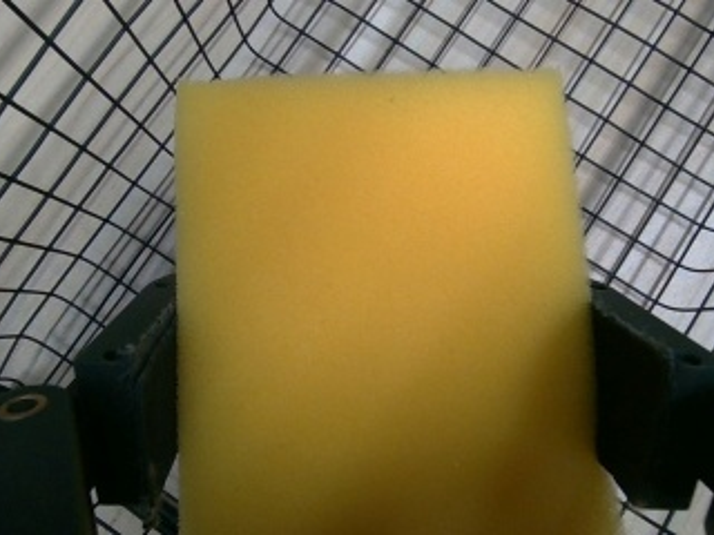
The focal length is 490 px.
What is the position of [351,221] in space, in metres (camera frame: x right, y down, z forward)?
(-0.001, -0.007, 0.077)

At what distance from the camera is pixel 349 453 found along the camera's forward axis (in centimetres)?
7.4

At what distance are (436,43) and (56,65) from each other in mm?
115

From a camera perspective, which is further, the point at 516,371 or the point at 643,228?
the point at 643,228

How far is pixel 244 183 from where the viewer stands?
7.6 centimetres

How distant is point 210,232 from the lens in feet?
0.25

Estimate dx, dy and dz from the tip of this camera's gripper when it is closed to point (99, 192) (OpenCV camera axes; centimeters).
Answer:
(-7.9, -2.9, 2.3)

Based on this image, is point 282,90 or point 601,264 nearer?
point 282,90

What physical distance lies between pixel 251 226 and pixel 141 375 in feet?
0.09

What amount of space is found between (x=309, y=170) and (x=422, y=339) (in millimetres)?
32

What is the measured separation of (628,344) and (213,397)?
63 mm

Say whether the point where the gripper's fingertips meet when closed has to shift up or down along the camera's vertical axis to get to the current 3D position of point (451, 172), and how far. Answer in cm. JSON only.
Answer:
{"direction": "up", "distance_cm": 2.3}

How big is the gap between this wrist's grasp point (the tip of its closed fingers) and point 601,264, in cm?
7.3

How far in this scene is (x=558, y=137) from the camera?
0.264ft

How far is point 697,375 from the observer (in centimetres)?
6.6

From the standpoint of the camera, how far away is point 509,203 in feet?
0.26

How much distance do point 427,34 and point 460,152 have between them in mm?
85

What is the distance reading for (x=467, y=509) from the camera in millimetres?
75

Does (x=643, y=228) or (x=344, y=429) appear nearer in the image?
(x=344, y=429)

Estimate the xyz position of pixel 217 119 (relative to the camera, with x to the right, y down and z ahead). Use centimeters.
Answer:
(-2.2, -2.4, 7.6)

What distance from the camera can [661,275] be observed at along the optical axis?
0.14 metres

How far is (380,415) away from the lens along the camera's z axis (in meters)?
0.07

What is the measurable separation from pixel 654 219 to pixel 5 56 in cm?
19.9

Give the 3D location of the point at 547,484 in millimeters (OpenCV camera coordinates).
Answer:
(30, 34, 77)

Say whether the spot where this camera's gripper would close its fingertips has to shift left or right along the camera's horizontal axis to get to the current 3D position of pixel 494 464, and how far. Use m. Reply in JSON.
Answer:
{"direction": "right", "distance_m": 0.018}
